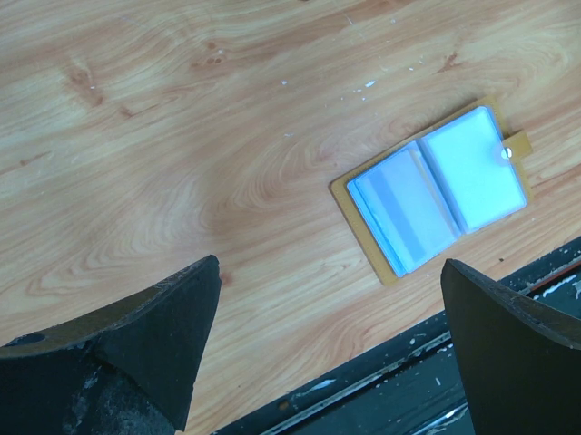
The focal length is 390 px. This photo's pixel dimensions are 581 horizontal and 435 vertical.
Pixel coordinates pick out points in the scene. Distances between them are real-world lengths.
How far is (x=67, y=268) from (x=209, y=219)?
10.6 centimetres

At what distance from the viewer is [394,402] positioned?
0.35 metres

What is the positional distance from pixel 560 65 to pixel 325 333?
12.76 inches

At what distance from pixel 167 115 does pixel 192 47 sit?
5.3cm

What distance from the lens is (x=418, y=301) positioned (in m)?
0.34

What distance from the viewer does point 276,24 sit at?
0.986ft

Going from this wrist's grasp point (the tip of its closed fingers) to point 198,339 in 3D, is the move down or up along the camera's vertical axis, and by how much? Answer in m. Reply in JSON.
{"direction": "down", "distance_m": 0.020}

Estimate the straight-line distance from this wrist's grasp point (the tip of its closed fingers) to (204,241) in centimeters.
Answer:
18.3

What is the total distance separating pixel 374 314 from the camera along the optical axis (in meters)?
0.34

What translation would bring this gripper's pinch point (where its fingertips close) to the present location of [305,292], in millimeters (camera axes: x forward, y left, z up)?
(179, 2, -43)

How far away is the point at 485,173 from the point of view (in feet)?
1.02

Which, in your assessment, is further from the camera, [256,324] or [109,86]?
[256,324]

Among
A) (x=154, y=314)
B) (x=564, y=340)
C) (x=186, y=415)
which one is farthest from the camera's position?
(x=186, y=415)

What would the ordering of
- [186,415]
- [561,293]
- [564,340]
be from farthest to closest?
1. [561,293]
2. [186,415]
3. [564,340]

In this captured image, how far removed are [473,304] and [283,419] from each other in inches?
11.44

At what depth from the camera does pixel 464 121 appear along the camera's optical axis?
0.30m

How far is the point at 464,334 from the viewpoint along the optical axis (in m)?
0.12

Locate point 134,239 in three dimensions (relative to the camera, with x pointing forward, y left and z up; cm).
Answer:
(30.6, 11.5, -1.7)

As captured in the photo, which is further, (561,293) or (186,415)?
(561,293)

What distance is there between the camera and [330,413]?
34.4 centimetres

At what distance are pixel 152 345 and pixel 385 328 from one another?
278 millimetres

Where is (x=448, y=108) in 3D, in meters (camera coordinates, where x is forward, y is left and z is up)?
(0.325, -0.137, 0.094)

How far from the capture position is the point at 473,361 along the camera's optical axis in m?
0.11

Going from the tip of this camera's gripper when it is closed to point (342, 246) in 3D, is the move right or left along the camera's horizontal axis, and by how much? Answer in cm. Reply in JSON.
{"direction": "right", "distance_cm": 2.9}

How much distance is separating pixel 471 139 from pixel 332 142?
0.371 feet

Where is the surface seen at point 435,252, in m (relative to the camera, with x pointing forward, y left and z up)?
(0.326, -0.125, -0.030)

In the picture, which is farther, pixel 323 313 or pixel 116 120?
pixel 323 313
